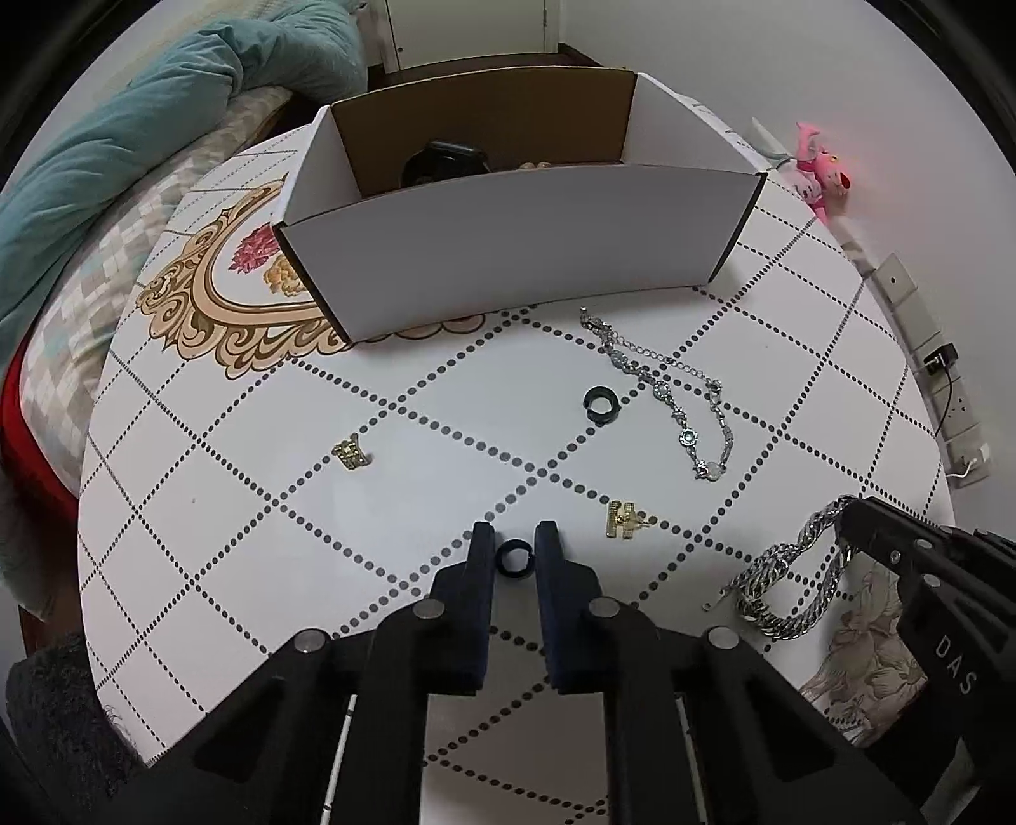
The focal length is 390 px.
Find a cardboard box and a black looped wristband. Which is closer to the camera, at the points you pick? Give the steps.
Cardboard box: pixel (647, 196), depth ~ 11.1 cm
Black looped wristband: pixel (594, 393), depth ~ 14.4 cm
Depths: 11.1 < 14.4
Closer to the camera: cardboard box
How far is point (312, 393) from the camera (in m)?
0.151
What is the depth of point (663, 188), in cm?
10.8
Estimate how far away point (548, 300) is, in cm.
16.1
